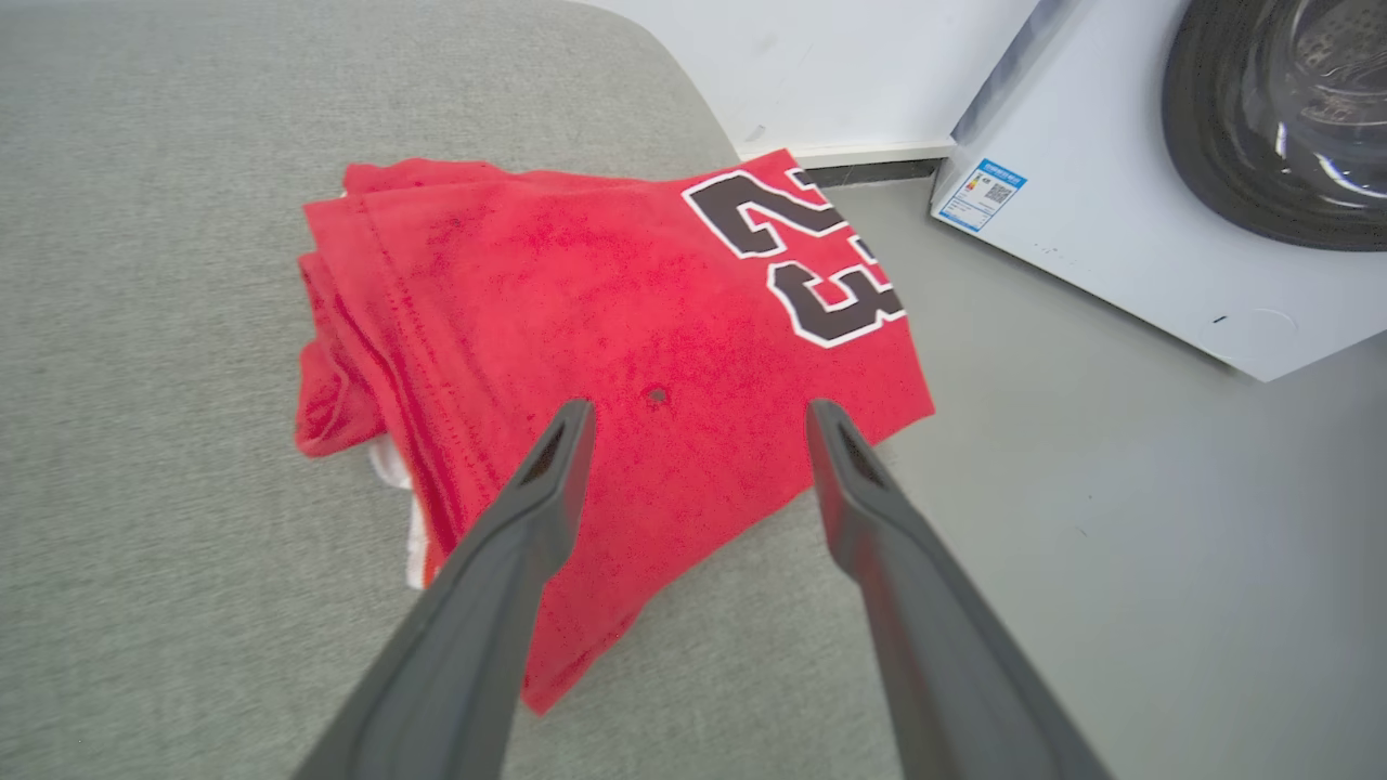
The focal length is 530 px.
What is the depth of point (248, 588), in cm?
14.7
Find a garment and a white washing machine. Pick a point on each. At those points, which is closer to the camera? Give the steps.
Garment: at (608, 326), depth: about 19.1 cm
White washing machine: at (1138, 217), depth: about 72.8 cm
Compare the depths: 19.1 < 72.8
Closer: garment
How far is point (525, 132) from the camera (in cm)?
26.7
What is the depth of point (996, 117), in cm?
72.5
